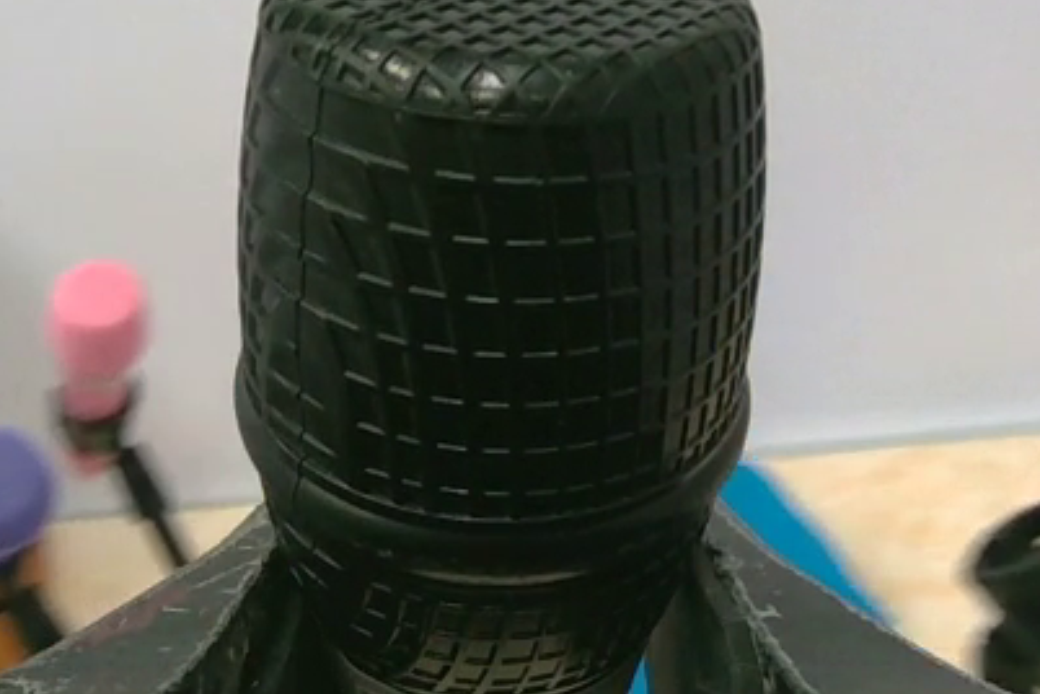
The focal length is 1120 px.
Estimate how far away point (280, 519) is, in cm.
10.2
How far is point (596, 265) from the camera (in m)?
0.08
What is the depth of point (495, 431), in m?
0.09
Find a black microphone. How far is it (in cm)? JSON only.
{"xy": [503, 128], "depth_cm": 7.2}
